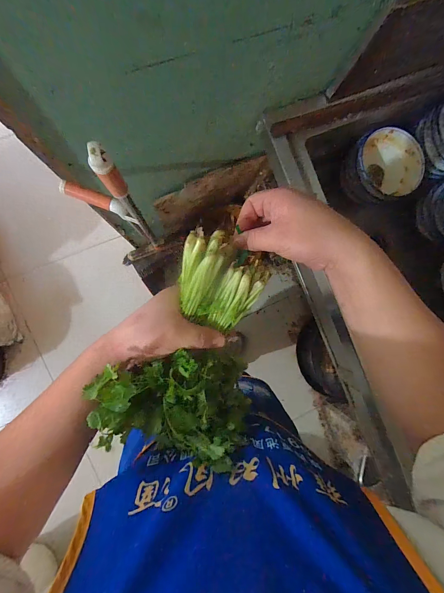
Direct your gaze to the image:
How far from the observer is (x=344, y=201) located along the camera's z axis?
0.88 metres

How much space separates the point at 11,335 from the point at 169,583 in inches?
52.41

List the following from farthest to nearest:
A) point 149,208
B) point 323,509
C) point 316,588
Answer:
1. point 149,208
2. point 323,509
3. point 316,588

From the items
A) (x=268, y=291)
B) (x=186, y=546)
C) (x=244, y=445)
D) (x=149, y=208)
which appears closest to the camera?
(x=186, y=546)

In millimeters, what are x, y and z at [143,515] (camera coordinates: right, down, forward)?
(-68, 191, 243)

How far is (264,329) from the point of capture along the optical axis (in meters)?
1.36

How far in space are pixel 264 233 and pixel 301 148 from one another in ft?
1.44

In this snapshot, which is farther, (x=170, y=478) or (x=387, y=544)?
(x=170, y=478)

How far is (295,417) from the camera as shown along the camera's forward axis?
54.63 inches

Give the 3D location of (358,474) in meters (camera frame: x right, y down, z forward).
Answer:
(0.579, 0.755, 1.169)

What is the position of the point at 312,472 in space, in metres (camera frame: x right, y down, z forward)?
(0.095, 0.184, 0.289)

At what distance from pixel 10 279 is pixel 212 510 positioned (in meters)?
1.47

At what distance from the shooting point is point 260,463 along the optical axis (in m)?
0.29

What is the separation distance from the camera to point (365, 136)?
763 mm

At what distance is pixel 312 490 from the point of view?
0.869 feet

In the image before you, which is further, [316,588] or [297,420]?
[297,420]

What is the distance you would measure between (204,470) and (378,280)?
254mm

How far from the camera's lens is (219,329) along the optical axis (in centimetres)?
31.3

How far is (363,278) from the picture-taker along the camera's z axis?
10.32 inches

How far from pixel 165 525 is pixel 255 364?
118.8cm

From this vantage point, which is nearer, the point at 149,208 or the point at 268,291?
the point at 149,208

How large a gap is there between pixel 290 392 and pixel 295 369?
0.402 ft

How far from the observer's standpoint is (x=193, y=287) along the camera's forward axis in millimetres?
292
